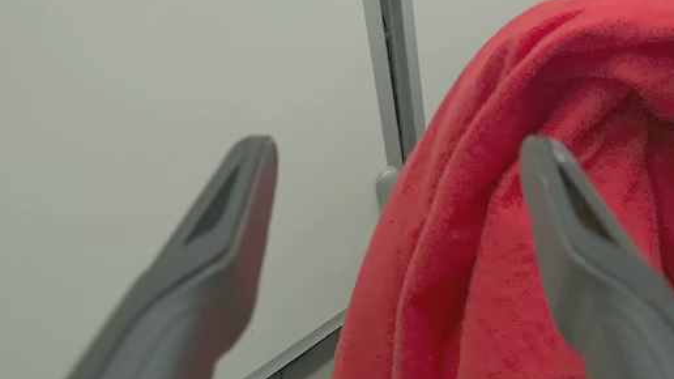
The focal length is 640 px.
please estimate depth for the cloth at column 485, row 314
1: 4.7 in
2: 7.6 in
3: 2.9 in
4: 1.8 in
1

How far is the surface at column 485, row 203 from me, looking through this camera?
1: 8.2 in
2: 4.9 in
2

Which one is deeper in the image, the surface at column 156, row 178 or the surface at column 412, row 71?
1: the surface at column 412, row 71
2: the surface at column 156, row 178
1

